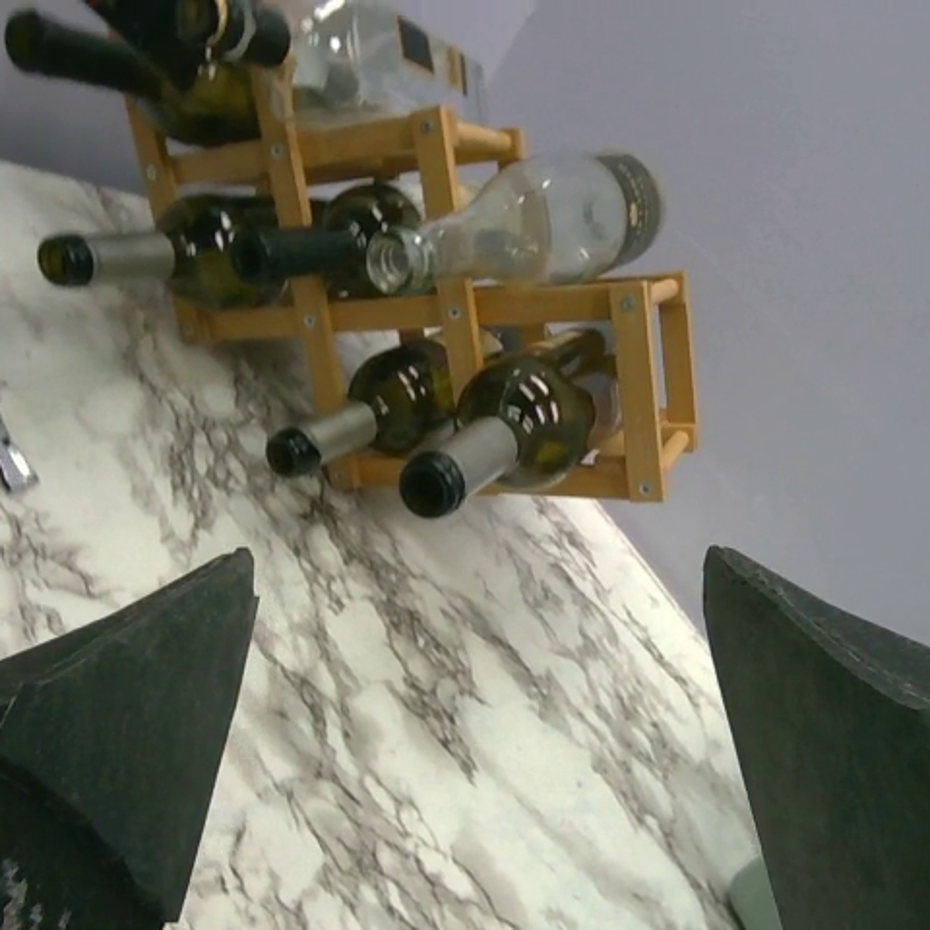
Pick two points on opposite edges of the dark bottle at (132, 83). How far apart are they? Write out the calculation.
Real span ~ 13.6 cm
Edges: (7, 48), (257, 118)
Span in pixels = sqrt((257 - 7)**2 + (118 - 48)**2) = 260 px
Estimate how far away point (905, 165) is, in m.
0.59
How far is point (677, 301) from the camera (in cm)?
51.3
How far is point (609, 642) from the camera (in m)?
0.60
